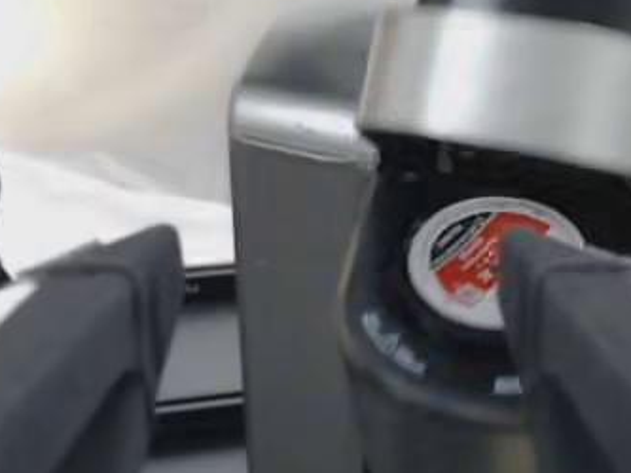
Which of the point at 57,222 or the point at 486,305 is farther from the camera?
the point at 57,222

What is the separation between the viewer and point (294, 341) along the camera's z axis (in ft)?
1.483

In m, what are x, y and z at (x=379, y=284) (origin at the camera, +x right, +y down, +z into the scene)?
(0.017, 0.013, 0.327)

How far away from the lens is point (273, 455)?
484mm

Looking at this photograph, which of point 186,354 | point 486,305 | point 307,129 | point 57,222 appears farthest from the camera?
point 57,222

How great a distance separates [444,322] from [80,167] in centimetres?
82.0

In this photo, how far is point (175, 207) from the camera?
104.4 centimetres

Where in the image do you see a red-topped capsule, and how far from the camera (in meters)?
[480,254], 0.312 meters

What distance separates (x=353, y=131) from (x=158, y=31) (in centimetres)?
66.1

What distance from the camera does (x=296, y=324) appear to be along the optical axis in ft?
1.469

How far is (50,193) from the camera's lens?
3.462 feet

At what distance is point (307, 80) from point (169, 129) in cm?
66.0

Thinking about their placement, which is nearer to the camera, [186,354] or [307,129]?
[307,129]

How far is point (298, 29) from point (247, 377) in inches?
5.34

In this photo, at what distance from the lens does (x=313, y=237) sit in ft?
1.403

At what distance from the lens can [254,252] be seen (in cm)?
44.1

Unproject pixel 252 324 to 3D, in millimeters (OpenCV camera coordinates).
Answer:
(-24, 33, 458)

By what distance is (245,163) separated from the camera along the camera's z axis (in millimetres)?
427
